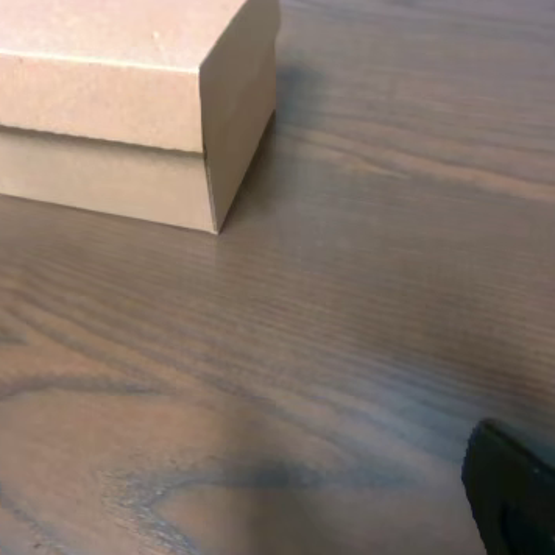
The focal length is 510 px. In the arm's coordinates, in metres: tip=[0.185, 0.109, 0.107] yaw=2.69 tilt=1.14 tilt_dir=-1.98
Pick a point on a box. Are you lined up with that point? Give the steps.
Box: pixel (89, 103)
Where the gripper would land if it went straight down: below the image
Offset right in the image ≈ -0.065 m
Offset up in the image ≈ 0.180 m
Image right, in the arm's axes = (cos(yaw), sin(yaw)) = (cos(2.69), sin(2.69)) = (-0.900, 0.436)
Image up, in the arm's axes = (-sin(yaw), cos(yaw)) = (-0.436, -0.900)
Move = offset right × image right + offset up × image up = -0.065 × (-0.900, 0.436) + 0.180 × (-0.436, -0.900) = (-0.020, -0.190) m
Target = tip + move = (0.185, 0.109) + (-0.020, -0.190) = (0.165, -0.081) m
Length of the move = √((-0.020)² + (-0.190)²) = 0.191 m
Lined up (within 0.02 m)? 0.191 ≥ 0.02, so no
